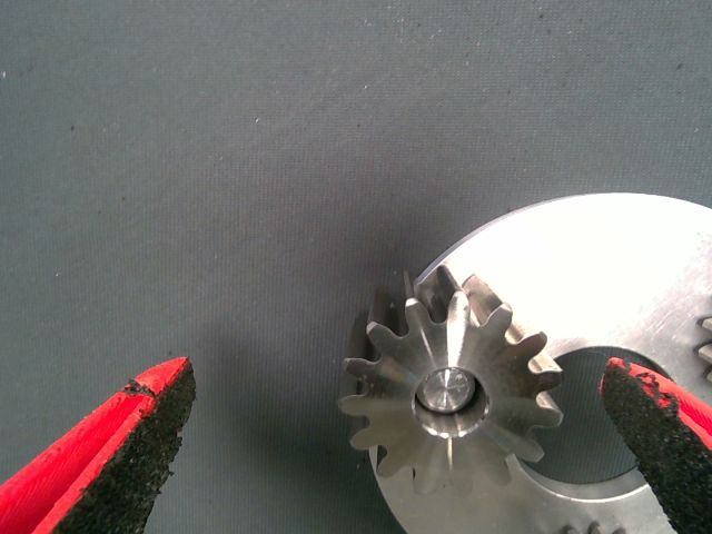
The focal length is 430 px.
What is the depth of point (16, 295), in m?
0.140
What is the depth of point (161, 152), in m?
0.126
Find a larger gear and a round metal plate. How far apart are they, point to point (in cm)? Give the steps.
Larger gear: at (453, 399), depth ~ 9.6 cm
Round metal plate: at (592, 269), depth ~ 11.5 cm
Gap across the image ~ 5.1 cm
Depth gap = 11.5 - 9.6 = 1.9 cm
Straight-line distance = sqrt(gap across the image**2 + depth gap**2) = sqrt(5.1**2 + 1.9**2) = 5.4 cm
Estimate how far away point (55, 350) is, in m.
0.143
